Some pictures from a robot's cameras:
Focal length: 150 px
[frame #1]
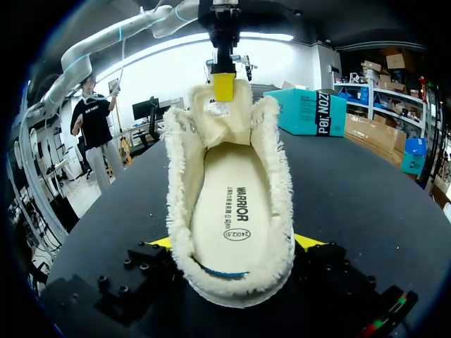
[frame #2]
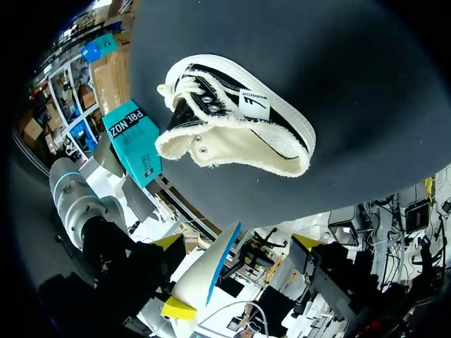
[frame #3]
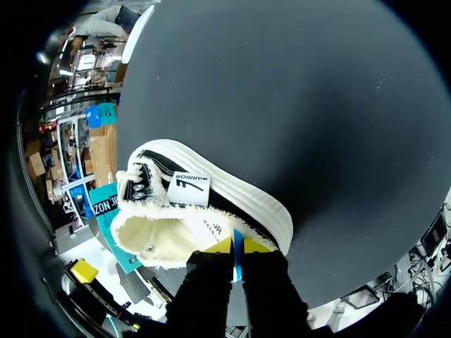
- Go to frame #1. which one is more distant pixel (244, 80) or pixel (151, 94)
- Pixel (151, 94)
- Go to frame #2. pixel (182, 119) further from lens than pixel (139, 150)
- No
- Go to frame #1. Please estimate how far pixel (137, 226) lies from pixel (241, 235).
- 12.2cm
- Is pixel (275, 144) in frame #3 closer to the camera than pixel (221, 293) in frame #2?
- Yes
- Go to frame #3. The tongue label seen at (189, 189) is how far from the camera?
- 11.7cm
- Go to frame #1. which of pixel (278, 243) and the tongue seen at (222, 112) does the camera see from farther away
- The tongue seen at (222, 112)
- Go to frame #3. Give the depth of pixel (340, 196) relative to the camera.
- 10.0cm
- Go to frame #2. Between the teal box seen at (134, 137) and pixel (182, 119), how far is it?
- 36.4cm
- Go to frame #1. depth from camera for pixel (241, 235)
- 8.4cm
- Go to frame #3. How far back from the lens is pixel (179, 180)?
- 12.4cm
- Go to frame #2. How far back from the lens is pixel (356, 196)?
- 17.8cm
